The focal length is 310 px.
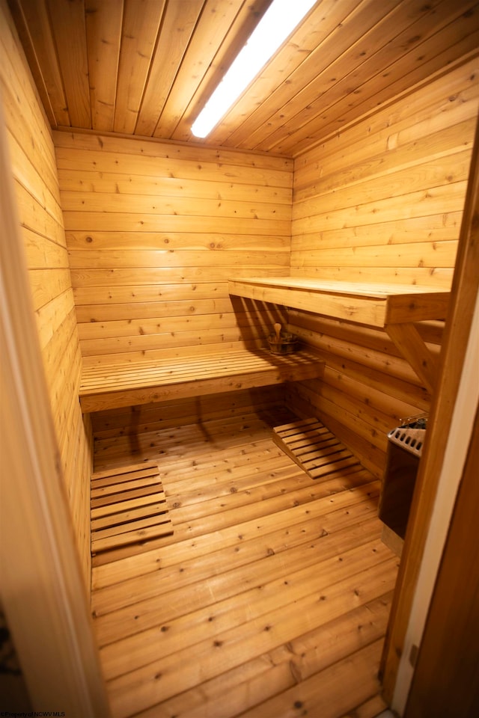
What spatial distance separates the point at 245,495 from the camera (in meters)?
2.32

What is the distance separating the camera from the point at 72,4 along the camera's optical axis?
1.28 meters

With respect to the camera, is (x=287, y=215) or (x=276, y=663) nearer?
(x=276, y=663)

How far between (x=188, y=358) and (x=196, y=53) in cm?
221

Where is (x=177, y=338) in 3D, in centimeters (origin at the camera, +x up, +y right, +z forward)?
(21, -62, 313)

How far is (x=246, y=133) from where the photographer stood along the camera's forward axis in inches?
102

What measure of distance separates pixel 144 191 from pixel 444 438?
289 centimetres

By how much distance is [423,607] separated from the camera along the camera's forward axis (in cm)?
100

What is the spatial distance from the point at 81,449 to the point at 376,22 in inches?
108

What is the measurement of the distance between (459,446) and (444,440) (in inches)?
1.6

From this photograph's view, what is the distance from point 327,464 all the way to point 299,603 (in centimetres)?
120

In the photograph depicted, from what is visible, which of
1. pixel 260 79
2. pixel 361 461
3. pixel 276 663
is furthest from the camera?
pixel 361 461

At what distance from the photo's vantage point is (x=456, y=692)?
3.01 ft

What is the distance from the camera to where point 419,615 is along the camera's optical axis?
1.02 metres

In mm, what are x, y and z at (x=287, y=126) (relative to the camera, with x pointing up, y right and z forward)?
(1828, 379, 2445)

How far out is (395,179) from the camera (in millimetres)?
2062

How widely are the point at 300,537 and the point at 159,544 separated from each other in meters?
0.88

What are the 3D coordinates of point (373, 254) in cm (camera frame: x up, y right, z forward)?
(77, 99, 229)

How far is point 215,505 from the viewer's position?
7.32ft

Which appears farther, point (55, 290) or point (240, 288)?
point (240, 288)

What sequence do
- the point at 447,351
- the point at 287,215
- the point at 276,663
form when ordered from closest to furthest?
the point at 447,351 → the point at 276,663 → the point at 287,215

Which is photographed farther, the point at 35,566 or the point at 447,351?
the point at 447,351

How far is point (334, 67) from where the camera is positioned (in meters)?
1.70
